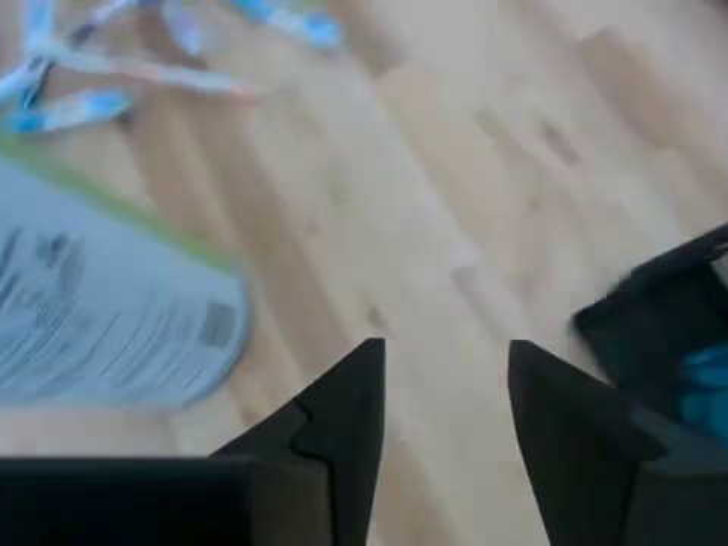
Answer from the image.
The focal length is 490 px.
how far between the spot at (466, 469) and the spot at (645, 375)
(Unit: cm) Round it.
Approximately 11 centimetres.
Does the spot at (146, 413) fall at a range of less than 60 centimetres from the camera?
Yes.
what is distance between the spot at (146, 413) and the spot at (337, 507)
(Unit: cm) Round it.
Approximately 30 centimetres.
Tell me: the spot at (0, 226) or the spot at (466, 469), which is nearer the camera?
The spot at (0, 226).
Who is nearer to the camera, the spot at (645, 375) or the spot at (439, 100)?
The spot at (645, 375).
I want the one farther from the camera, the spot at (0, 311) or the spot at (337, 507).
The spot at (0, 311).
